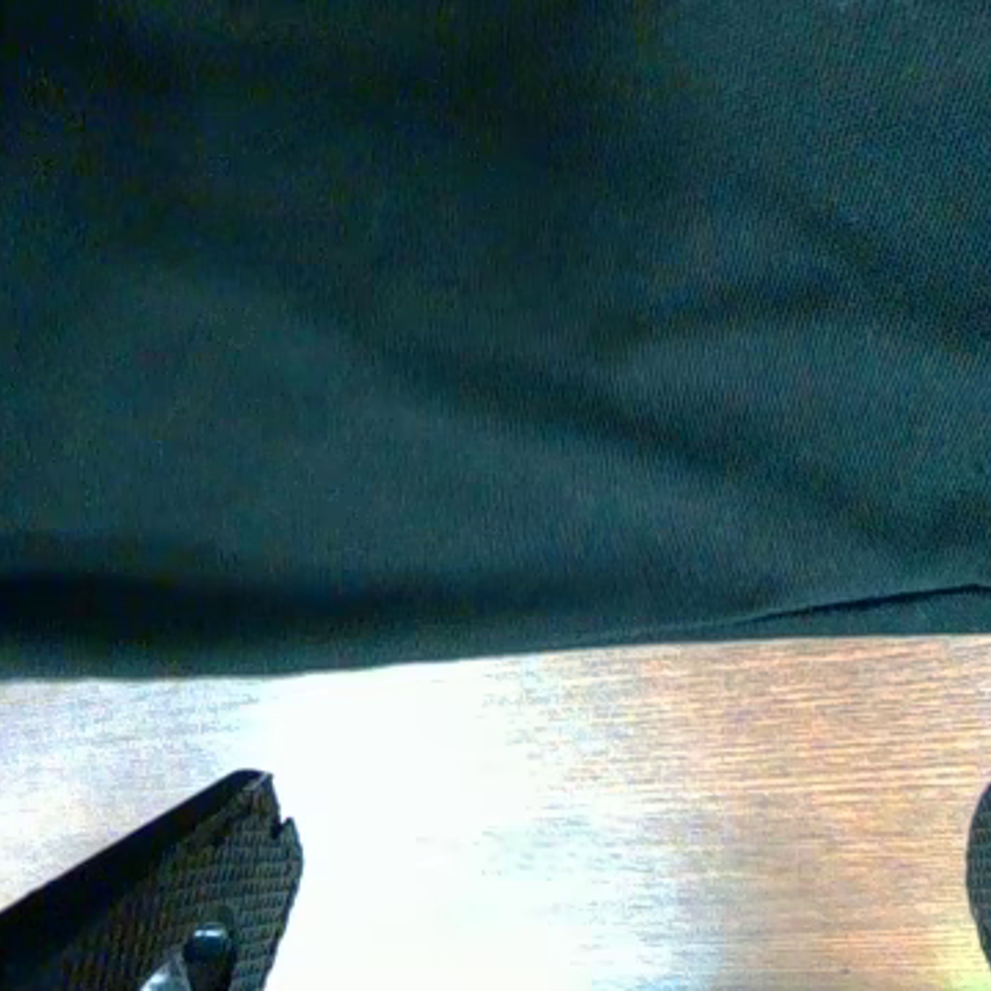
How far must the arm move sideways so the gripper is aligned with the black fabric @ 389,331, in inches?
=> 1.8 inches to the left.
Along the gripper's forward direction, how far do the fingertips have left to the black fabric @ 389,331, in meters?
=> 0.097 meters.
